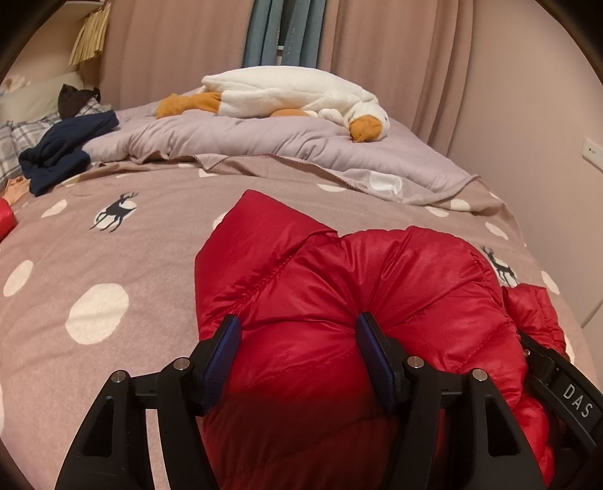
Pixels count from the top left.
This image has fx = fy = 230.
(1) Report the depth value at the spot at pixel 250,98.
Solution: 48 cm.
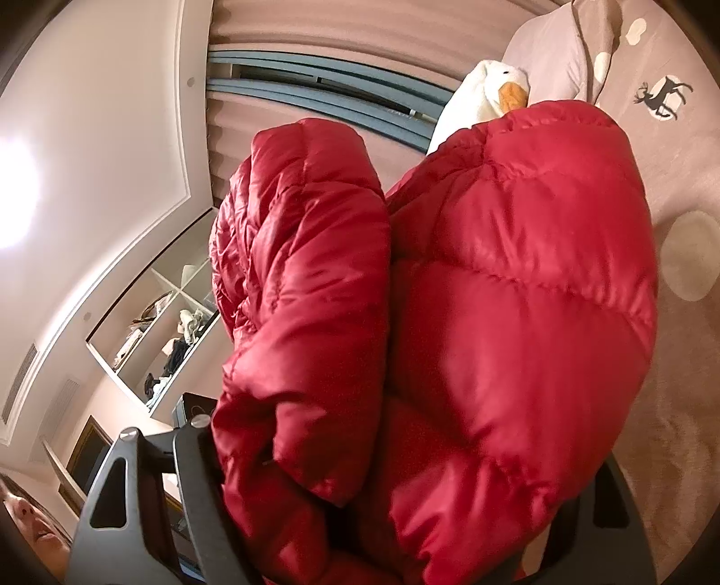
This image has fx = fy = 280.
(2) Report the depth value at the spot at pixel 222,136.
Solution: 166 cm.
